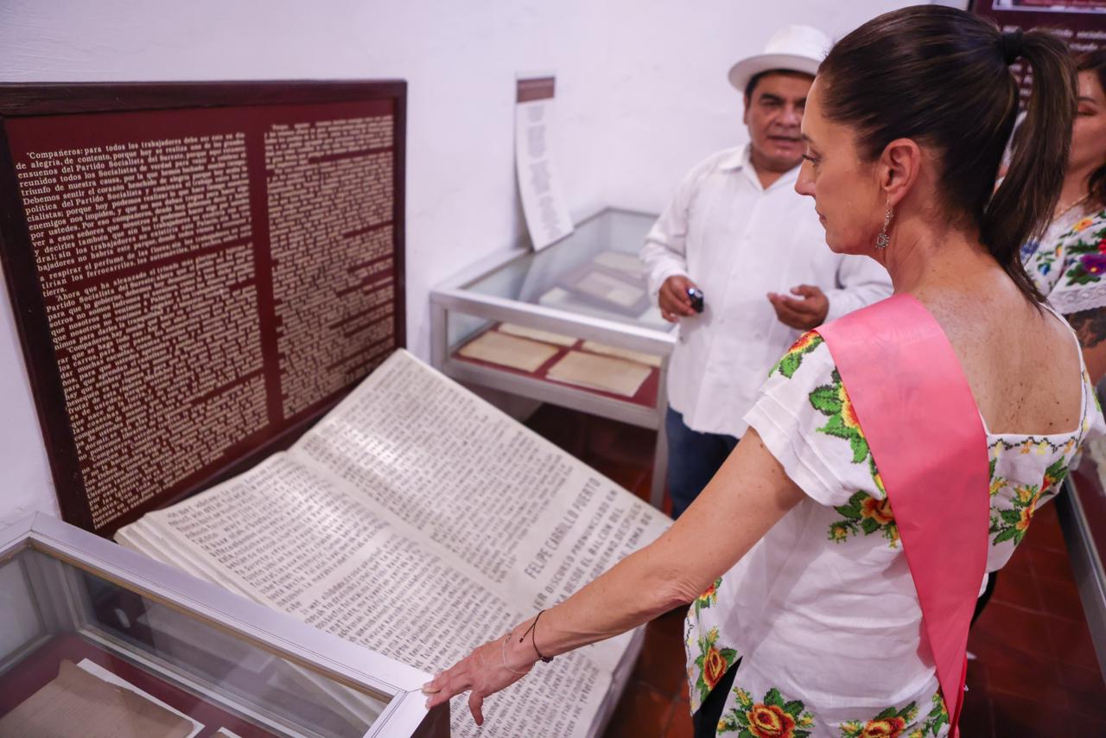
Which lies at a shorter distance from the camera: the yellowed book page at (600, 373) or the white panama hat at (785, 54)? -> white panama hat
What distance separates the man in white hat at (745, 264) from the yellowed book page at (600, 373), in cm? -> 70
